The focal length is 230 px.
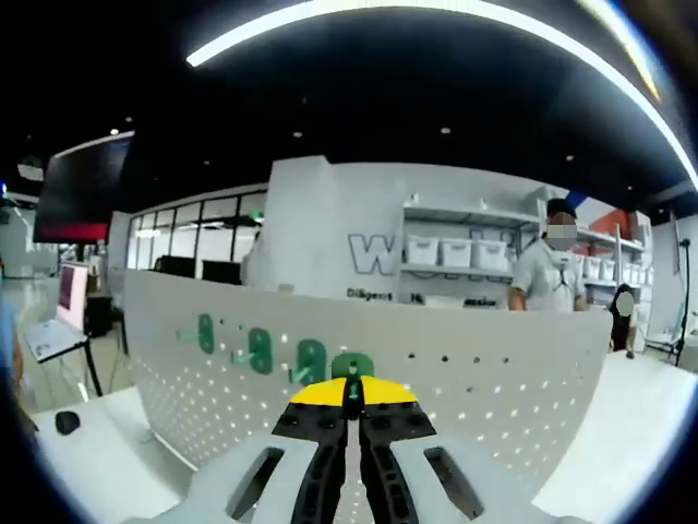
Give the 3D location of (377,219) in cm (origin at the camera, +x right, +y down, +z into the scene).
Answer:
(29.0, -59.8, 267.2)

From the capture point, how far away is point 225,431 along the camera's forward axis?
0.204m

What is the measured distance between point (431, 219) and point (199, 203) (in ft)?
14.538

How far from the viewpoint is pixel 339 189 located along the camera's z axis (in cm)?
276.3

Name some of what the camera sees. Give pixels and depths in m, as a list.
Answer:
- hook assembly (352, 371): 0.124 m

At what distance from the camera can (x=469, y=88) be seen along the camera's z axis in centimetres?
136.6

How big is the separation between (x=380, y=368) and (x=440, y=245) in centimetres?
198.3

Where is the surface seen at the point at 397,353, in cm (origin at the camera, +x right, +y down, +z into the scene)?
(3.3, 6.2, 16.3)

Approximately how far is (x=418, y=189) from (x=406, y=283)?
3.711 feet

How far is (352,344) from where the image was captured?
0.561ft

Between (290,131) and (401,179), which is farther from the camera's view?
(401,179)

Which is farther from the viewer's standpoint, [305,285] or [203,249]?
[203,249]

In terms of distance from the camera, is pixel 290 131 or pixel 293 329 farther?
pixel 290 131

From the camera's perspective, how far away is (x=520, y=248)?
2249 millimetres

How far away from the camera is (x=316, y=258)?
8.831ft

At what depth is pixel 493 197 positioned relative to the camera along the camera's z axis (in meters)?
2.369

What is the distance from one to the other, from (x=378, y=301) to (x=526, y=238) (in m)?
2.021

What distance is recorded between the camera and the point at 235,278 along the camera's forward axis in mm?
2923
